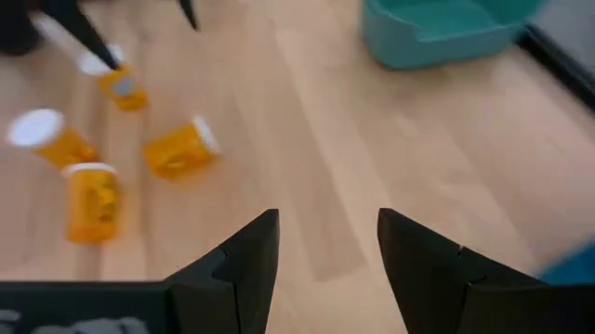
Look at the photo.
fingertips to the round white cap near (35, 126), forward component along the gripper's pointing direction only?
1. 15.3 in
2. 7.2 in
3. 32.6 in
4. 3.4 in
2
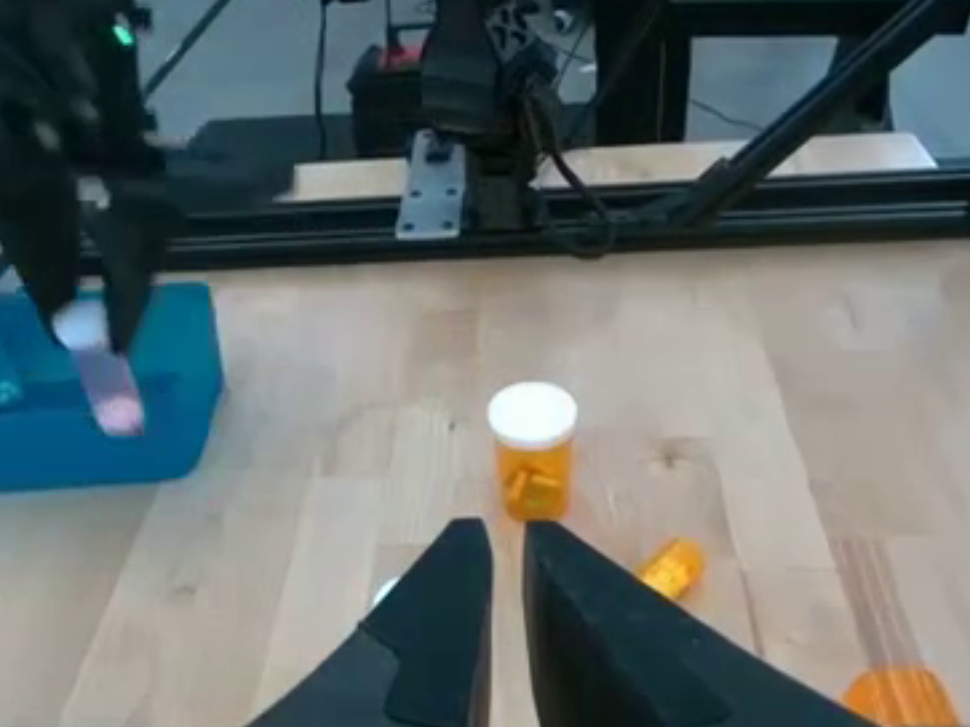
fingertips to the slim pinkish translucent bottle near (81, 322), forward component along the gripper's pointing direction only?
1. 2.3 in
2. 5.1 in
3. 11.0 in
3
